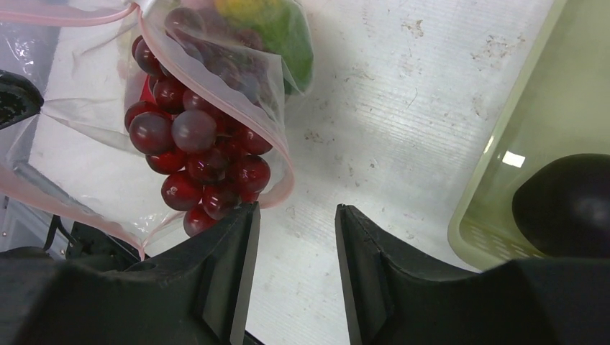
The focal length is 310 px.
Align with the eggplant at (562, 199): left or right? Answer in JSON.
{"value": "right"}

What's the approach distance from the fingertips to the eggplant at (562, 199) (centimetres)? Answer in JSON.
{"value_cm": 2.0}

